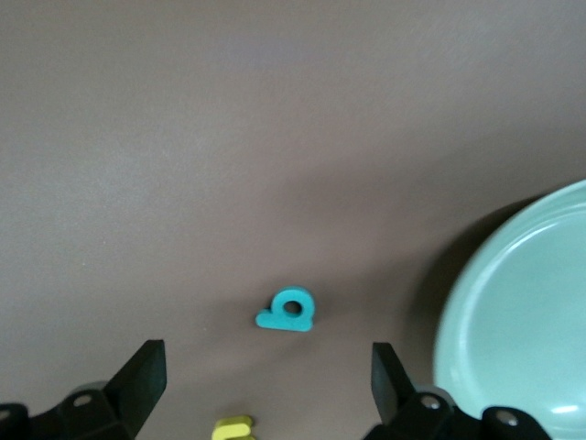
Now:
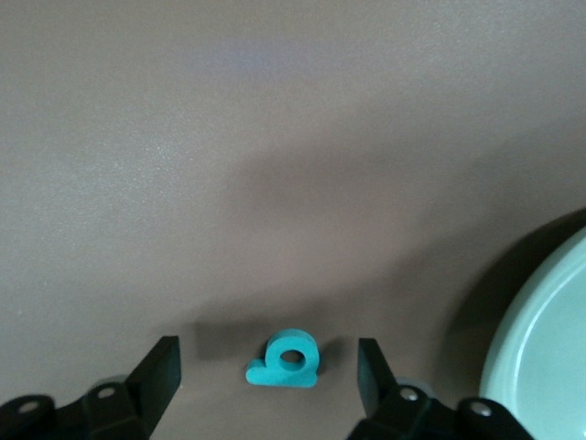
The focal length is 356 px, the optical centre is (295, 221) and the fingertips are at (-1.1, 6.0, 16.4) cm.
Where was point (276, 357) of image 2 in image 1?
[279, 306]
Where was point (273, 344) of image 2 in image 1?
[278, 296]
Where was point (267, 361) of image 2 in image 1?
[273, 309]
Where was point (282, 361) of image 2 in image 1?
[284, 310]
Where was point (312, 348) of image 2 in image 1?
[309, 300]
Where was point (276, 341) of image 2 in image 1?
[280, 294]
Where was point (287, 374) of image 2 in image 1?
[288, 320]
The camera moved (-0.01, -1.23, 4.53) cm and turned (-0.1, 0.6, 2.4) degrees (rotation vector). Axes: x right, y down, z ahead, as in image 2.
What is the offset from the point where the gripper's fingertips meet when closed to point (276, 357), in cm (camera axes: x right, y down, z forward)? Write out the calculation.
In image 1: (279, 306)
Lens distortion: small
With the camera's turn undone = (279, 306) rotated by (0.1, -0.6, -2.4) degrees = (279, 306)
Parallax in y = 306 − 357 = -51 px
Pixels from centre = 306 − 221 = 85 px
Depth = (focal length × move down − pixels from centre × move ahead) ÷ parallax = (356 × (-1.23) − 85 × 4.53) ÷ (-51) = (-437.88 − 385.05) ÷ (-51) = -822.93 ÷ (-51) = 16.1 cm
Right of the camera = (x − centre x) × depth ÷ focal length = (276 − 295) × 16.1 ÷ 356 = -0.9 cm
Down from the camera = (y − centre y) × depth ÷ focal length = (357 − 221) × 16.1 ÷ 356 = 6.2 cm
From the fingertips = (right, down, depth) − fingertips = (-0.9, 6.2, 16.1) − (-1.1, 6.0, 16.4) = (0.2, 0.2, -0.3) cm
Between the fingers? yes
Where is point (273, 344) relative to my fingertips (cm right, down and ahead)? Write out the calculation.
In image 1: (278, 296)
Lens distortion: small
With the camera's turn undone = (278, 296) rotated by (0.1, -0.6, -2.4) degrees = (277, 296)
Parallax in y = 296 − 344 = -48 px
Pixels from centre = 296 − 221 = 75 px
Depth = (focal length × move down − pixels from centre × move ahead) ÷ parallax = (356 × (-1.23) − 75 × 4.53) ÷ (-48) = (-437.88 − 339.75) ÷ (-48) = -777.63 ÷ (-48) = 16.2 cm
Right of the camera = (x − centre x) × depth ÷ focal length = (273 − 295) × 16.2 ÷ 356 = -1.0 cm
Down from the camera = (y − centre y) × depth ÷ focal length = (344 − 221) × 16.2 ÷ 356 = 5.6 cm
From the fingertips = (right, down, depth) − fingertips = (-1.0, 5.6, 16.2) − (-1.1, 6.0, 16.4) = (0.1, -0.4, -0.2) cm
Between the fingers? yes
